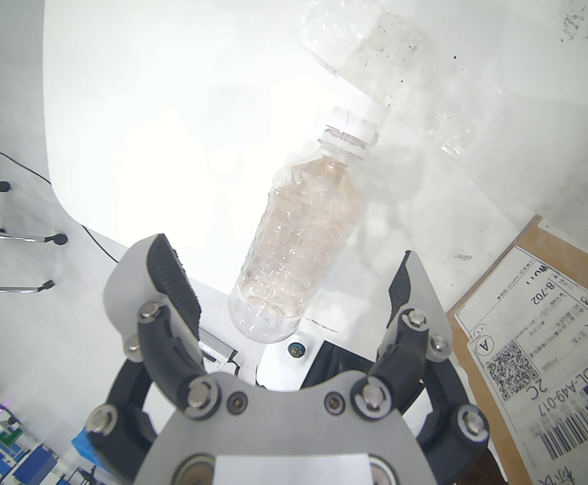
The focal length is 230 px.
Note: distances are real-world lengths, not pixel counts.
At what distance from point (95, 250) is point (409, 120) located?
147.6 centimetres

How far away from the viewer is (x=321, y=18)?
142mm

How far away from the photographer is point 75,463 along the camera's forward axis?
6.583 ft

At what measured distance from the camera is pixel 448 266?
0.638 feet

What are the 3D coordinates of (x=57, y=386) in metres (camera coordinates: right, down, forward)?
(-1.962, 1.192, 1.688)

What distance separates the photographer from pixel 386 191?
18.0 centimetres

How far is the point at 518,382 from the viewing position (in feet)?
0.40

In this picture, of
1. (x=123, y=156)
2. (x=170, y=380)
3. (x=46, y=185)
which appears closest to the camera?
(x=170, y=380)

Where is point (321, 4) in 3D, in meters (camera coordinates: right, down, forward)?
(0.018, -0.155, 0.139)

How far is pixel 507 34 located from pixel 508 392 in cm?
21.7

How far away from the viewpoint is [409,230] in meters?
0.19

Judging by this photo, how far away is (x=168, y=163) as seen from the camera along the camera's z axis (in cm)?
21.0

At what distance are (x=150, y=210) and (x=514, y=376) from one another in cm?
32.4

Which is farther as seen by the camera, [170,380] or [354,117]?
[354,117]

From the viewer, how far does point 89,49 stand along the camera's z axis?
0.18 meters

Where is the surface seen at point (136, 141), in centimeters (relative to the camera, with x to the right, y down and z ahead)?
(-14.8, -9.6, 20.7)

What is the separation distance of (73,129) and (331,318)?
332 mm

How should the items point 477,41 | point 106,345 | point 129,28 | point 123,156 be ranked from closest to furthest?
1. point 477,41
2. point 129,28
3. point 123,156
4. point 106,345

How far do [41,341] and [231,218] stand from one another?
240.8 cm

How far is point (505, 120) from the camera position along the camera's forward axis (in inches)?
5.68

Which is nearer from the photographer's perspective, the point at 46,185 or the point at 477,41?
the point at 477,41

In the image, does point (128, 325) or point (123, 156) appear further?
point (123, 156)

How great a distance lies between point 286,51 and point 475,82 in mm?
127
